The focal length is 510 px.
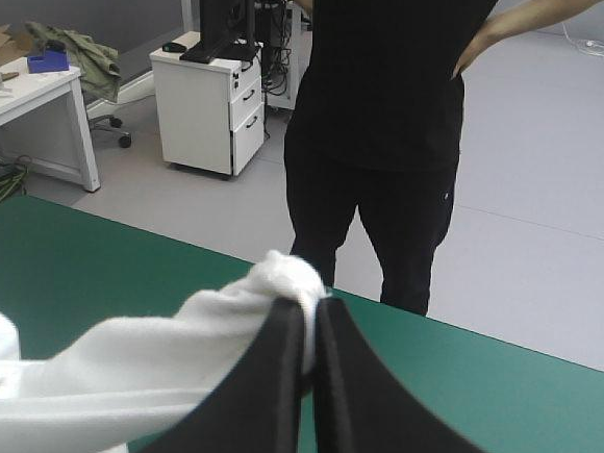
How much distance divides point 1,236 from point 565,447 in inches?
38.10

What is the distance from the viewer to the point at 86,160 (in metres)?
2.451

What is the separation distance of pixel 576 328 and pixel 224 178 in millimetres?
1727

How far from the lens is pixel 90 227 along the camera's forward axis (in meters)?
0.993

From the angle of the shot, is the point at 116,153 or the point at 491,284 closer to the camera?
the point at 491,284

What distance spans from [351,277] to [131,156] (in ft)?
4.869

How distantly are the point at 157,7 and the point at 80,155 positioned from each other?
1.771 m

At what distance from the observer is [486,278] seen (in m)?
2.110

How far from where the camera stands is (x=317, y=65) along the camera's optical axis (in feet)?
3.431

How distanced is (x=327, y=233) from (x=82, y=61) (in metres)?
1.903

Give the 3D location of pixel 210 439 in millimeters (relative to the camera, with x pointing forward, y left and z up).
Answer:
(67, 11, -27)

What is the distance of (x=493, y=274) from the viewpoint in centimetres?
212.9

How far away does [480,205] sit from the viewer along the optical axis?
2.535 metres

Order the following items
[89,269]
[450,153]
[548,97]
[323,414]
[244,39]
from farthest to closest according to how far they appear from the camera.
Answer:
[548,97]
[244,39]
[450,153]
[89,269]
[323,414]

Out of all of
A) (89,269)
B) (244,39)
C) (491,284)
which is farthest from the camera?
(244,39)

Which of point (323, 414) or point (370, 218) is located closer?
point (323, 414)

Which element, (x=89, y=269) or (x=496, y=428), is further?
(x=89, y=269)

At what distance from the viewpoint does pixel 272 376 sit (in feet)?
0.279

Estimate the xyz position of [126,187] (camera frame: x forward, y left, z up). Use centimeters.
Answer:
(257.2, 87.6, 19.4)

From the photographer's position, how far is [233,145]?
257.5 cm

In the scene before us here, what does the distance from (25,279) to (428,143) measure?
79.2 centimetres

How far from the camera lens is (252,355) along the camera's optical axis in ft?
0.302

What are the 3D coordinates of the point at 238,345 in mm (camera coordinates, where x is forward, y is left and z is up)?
(123, 15, -28)
